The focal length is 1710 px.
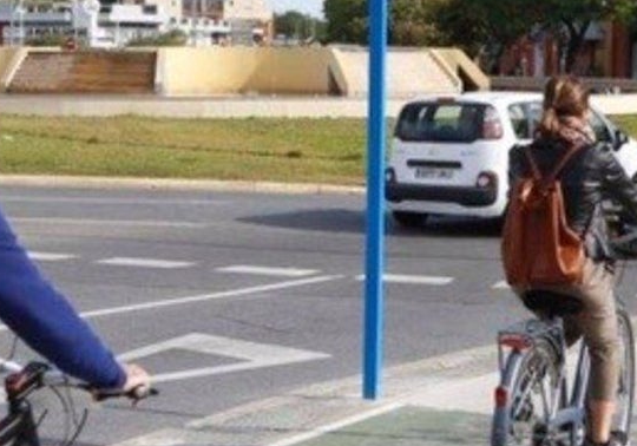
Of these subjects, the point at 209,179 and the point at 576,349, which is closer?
the point at 576,349

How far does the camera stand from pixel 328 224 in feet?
67.0

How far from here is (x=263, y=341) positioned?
1163cm

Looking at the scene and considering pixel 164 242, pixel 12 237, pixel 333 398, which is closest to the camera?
pixel 12 237

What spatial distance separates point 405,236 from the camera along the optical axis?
64.0 ft

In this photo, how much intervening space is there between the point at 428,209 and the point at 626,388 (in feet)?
40.4

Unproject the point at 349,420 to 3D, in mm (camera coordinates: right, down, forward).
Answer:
(152, 961, 8360)

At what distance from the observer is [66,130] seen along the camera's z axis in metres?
35.5

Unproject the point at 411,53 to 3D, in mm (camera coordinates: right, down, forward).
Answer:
(2807, -5131, 51750)

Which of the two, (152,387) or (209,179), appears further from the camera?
(209,179)

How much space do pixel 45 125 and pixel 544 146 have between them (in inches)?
1203

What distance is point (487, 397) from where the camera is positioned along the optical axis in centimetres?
896

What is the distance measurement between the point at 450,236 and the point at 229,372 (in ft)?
31.1

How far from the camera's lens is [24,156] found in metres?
30.2

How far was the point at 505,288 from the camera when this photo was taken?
1462cm

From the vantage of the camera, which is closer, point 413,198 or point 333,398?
point 333,398

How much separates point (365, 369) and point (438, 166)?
10928 millimetres

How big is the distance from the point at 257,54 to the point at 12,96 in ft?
28.0

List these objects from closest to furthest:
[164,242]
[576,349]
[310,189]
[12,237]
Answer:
1. [12,237]
2. [576,349]
3. [164,242]
4. [310,189]

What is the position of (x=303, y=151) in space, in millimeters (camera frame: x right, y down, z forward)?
(-280, -1357, 32505)

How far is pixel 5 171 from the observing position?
28.4 metres

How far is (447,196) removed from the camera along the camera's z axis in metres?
19.6

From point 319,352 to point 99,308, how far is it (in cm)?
253
